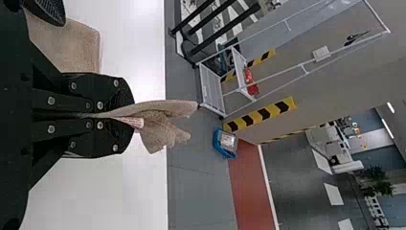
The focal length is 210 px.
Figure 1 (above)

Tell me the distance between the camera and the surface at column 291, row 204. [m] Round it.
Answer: 3.2 m
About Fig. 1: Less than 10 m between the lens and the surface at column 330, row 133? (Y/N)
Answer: Y
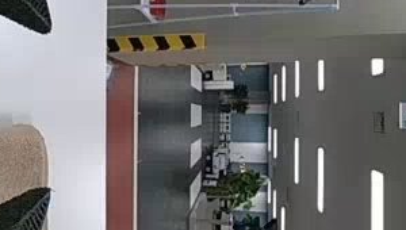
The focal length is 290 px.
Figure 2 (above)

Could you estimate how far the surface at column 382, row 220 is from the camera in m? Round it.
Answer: 3.7 m
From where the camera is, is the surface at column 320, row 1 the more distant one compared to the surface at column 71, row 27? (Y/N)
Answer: Y
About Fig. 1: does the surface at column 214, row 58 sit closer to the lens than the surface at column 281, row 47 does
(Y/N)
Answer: N
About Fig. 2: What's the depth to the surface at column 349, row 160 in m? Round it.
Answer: 4.7 m
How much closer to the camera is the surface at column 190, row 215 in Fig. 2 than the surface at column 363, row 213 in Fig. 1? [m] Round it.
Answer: 2.4 m
